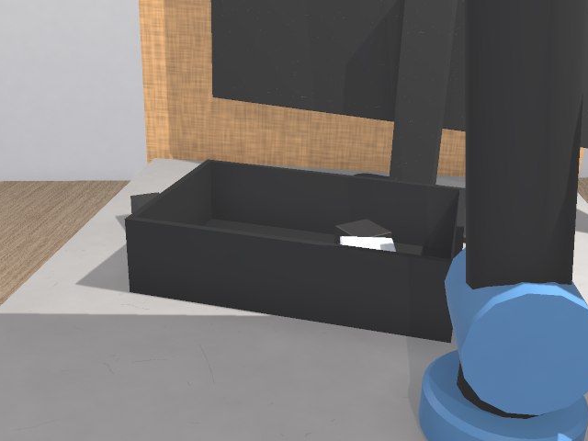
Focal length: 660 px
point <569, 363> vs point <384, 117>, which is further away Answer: point <384, 117>
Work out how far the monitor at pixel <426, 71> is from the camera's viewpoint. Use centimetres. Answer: 76.8
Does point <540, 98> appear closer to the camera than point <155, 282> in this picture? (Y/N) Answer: Y
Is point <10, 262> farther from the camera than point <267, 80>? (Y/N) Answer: Y
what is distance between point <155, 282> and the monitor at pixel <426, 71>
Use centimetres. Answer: 39.7
